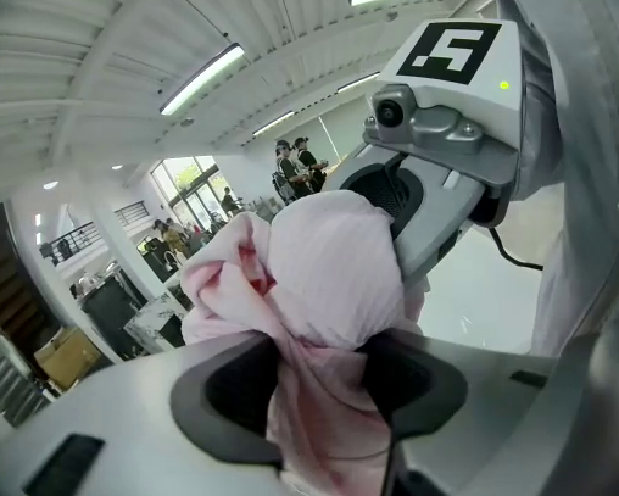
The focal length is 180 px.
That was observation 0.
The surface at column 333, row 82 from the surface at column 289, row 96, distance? 1.07 metres
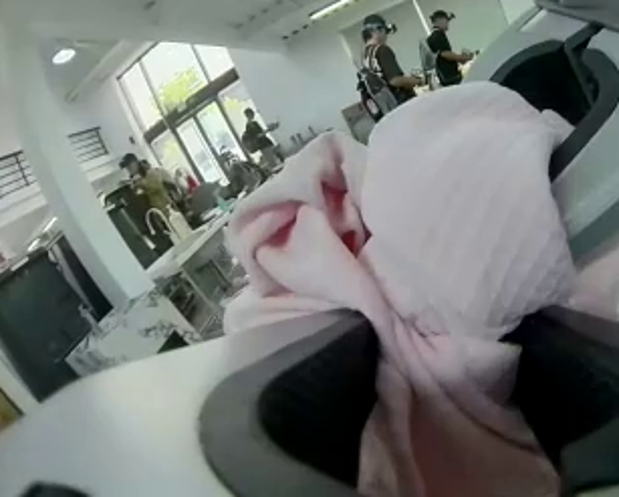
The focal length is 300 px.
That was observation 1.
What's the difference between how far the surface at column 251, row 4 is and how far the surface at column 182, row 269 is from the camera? 1.38 metres
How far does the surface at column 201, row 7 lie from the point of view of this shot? 2.99 metres
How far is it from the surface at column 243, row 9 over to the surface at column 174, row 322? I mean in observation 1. 3.87 metres
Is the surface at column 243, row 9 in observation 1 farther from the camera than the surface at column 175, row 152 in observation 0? Yep
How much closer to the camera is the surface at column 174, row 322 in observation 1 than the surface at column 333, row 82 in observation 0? 1.62 metres
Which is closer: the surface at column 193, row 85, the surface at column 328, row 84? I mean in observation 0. The surface at column 193, row 85
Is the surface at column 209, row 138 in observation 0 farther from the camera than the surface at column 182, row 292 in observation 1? Yep
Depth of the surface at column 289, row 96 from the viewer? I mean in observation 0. 3.52 metres
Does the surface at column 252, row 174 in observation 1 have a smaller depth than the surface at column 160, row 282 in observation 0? Nope
